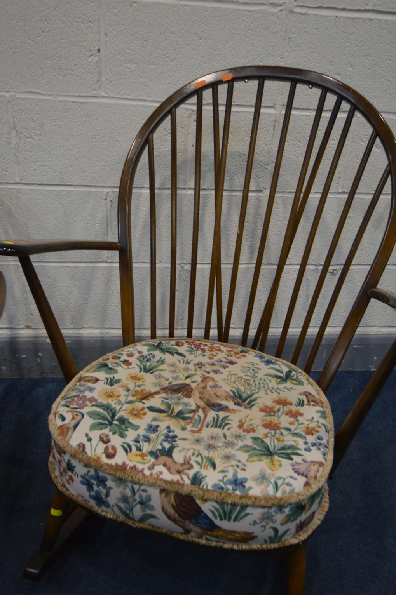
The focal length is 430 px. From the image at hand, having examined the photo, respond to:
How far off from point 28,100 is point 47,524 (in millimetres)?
962

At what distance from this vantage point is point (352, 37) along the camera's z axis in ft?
3.52

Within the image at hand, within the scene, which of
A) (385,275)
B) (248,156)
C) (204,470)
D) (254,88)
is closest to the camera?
(204,470)

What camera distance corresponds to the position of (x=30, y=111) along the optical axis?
1090mm

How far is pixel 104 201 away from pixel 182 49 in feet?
1.37

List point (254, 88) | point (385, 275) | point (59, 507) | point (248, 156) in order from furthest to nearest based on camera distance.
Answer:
1. point (385, 275)
2. point (254, 88)
3. point (248, 156)
4. point (59, 507)

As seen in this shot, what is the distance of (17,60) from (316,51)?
720 mm

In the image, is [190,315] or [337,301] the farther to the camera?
[337,301]

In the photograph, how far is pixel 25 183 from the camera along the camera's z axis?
3.81ft

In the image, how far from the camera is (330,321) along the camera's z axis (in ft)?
4.66

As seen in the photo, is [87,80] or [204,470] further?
[87,80]

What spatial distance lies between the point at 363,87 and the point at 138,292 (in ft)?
2.70

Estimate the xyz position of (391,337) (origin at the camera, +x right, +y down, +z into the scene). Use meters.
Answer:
(0.67, 0.14, 1.48)

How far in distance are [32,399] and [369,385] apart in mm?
1026

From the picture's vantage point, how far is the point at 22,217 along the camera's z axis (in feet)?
3.93

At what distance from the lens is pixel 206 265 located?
129cm

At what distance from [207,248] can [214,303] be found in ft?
0.55

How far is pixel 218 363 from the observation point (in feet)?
2.76

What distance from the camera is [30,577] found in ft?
2.73

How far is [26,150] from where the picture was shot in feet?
3.69

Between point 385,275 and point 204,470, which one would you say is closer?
point 204,470

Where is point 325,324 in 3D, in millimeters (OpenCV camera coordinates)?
(267, 57, 899)

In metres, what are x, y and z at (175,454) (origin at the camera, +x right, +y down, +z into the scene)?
(-0.03, 0.23, 0.62)
